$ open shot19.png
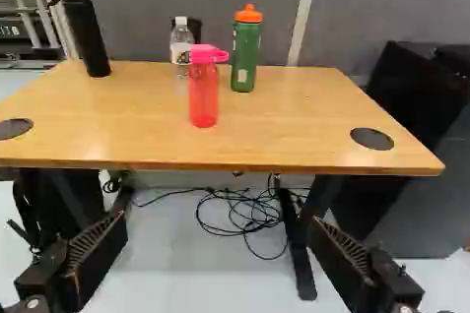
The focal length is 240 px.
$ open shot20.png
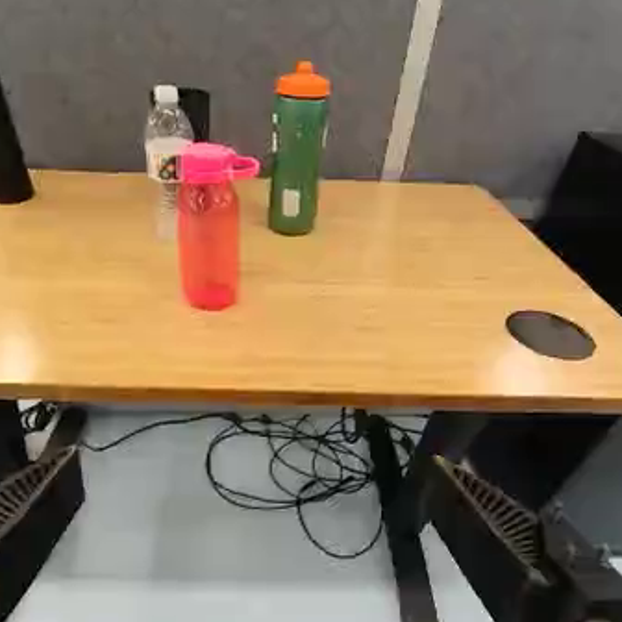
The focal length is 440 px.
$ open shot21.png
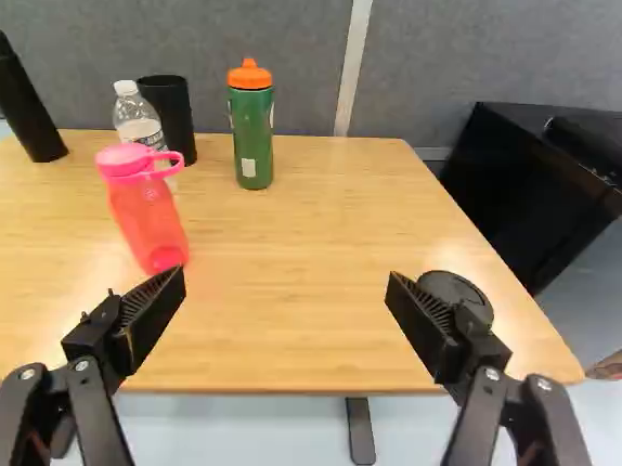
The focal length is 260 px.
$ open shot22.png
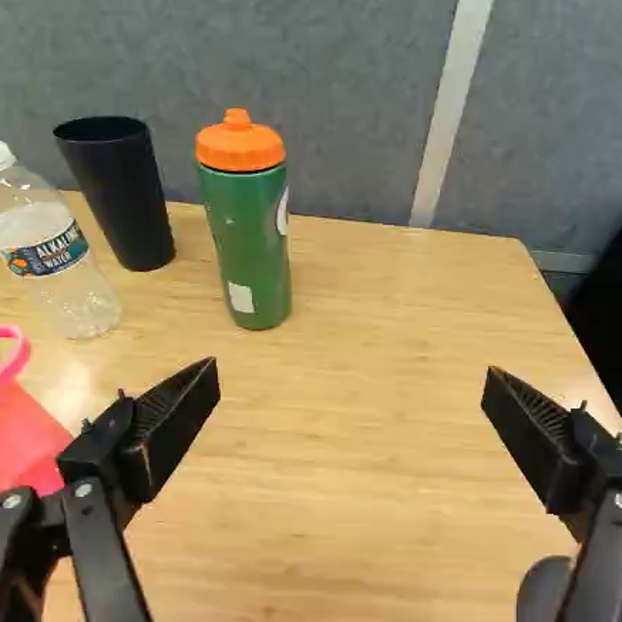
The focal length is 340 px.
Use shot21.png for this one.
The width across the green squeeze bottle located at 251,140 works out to 7 centimetres.
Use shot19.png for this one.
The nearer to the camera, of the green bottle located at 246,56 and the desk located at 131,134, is the desk.
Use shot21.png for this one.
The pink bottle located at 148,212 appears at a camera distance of 28 centimetres.
